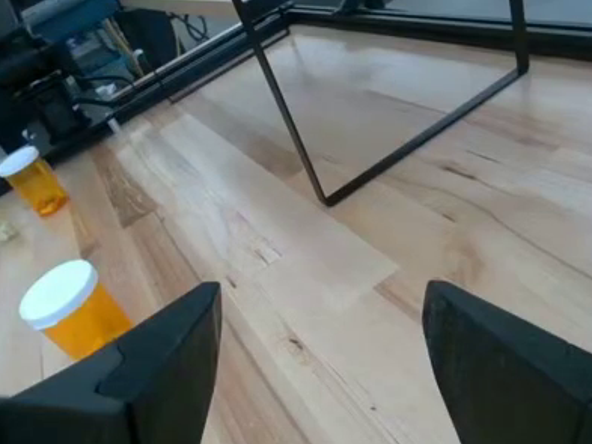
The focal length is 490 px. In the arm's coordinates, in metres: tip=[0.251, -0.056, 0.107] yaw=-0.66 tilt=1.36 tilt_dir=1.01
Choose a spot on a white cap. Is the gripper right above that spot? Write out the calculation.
White cap: pixel (61, 291)
Spot straight below the gripper: below the picture
Error right in the picture ≈ -0.163 m
Error up in the picture ≈ 0.118 m
Picture right, in the arm's axes = (cos(yaw), sin(yaw)) = (cos(-0.66), sin(-0.66)) = (0.790, -0.613)
Picture up, in the arm's axes = (-sin(yaw), cos(yaw)) = (0.613, 0.790)
Move = error right × picture right + error up × picture up = -0.163 × (0.790, -0.613) + 0.118 × (0.613, 0.790) = (-0.056, 0.193) m
Target = tip + move = (0.251, -0.056) + (-0.056, 0.193) = (0.195, 0.137) m
Distance to move = √((-0.056)² + 0.193²) = 0.201 m
Lined up (within 0.02 m)? 0.201 ≥ 0.02, so no
